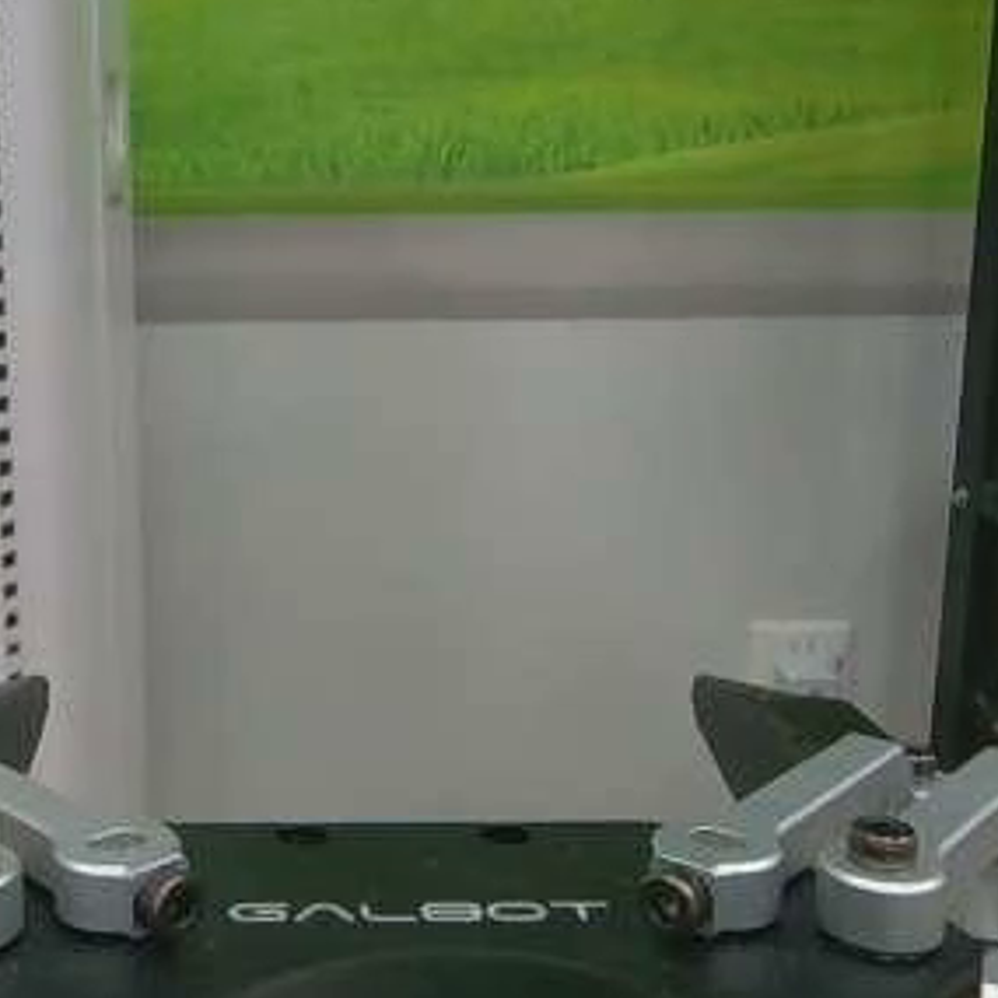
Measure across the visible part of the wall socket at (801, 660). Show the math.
Physical size: about 8.6 cm
Opposite edges: (751, 660), (852, 660)
Apparent size = 852 - 751 = 101 px
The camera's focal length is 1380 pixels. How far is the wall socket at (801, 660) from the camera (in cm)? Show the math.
Depth = focal length * physical size / apparent size = 1380 * 8.6 / 101 = 117.5 cm
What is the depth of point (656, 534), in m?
1.15
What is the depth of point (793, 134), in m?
1.08
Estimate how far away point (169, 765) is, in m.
1.19
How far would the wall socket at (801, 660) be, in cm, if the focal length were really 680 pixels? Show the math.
Depth = focal length * physical size / apparent size = 680 * 8.6 / 101 = 57.9 cm
